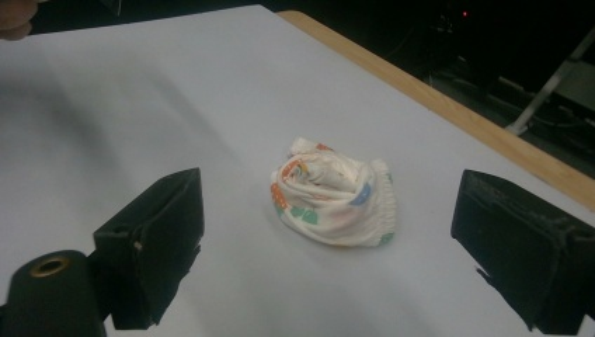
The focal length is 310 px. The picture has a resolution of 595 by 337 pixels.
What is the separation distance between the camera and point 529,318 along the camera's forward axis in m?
0.07

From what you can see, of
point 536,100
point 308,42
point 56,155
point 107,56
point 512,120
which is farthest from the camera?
point 512,120

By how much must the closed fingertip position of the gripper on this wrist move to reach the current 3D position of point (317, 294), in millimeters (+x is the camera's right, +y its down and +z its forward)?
(6, 84, 106)

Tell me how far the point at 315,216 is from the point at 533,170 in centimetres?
32.7

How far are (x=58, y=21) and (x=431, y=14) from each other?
1.58 m

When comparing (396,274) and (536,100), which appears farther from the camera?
(536,100)

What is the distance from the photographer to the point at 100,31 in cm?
44.3

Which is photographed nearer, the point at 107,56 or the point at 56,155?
the point at 56,155

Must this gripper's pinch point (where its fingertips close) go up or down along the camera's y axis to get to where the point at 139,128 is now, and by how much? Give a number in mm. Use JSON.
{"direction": "up", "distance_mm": 47}

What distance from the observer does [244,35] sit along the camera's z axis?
49.5 cm

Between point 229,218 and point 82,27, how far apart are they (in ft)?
1.39

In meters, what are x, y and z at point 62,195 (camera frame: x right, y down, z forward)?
(-0.192, 0.023, 0.247)

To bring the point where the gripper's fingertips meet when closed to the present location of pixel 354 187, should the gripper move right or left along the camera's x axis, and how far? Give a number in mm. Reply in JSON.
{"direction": "right", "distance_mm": 35}

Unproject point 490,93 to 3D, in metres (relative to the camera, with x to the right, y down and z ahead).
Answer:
(1.142, -0.441, 1.789)

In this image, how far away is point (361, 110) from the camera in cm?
39.0

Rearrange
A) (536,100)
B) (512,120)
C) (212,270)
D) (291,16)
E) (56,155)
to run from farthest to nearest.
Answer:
(512,120), (536,100), (291,16), (56,155), (212,270)

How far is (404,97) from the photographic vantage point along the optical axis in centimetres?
42.6

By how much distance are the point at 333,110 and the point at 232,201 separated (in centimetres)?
18.3

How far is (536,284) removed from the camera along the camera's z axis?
2.56 inches

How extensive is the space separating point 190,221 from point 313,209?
0.521 ft

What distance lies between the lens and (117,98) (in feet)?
1.11

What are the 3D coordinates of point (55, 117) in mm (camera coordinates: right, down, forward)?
(-246, -52, 308)

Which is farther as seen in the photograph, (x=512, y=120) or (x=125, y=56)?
(x=512, y=120)

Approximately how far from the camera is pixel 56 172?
0.26m

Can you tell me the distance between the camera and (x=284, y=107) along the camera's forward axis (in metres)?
0.37

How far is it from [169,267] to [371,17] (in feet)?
5.39

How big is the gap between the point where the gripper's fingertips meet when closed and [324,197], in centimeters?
12.1
